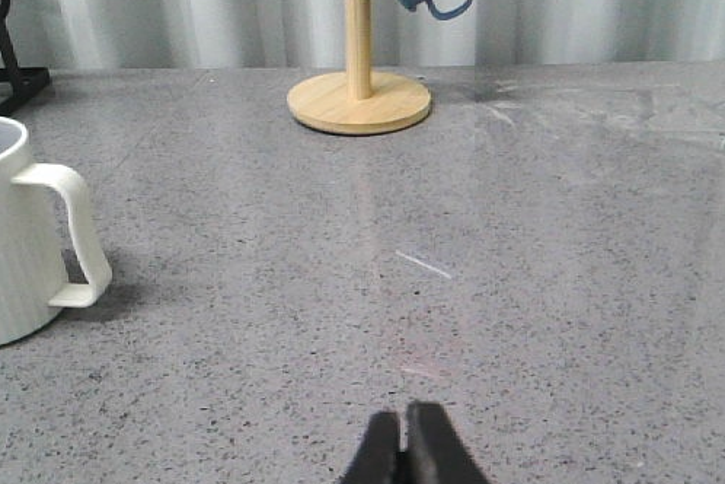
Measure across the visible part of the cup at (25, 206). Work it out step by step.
Actual span ~ 10.1 cm
Edges: (25, 127), (25, 334)
Span in the image = 334 - 127 = 207 px
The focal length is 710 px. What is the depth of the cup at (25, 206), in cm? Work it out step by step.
Distance = focal length * actual span / span in the image = 710 * 10.1 / 207 = 34.6 cm
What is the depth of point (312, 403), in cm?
31.4
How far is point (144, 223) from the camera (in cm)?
46.0
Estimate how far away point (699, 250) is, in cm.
41.7
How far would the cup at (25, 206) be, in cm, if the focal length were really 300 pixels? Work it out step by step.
Distance = focal length * actual span / span in the image = 300 * 10.1 / 207 = 14.6 cm
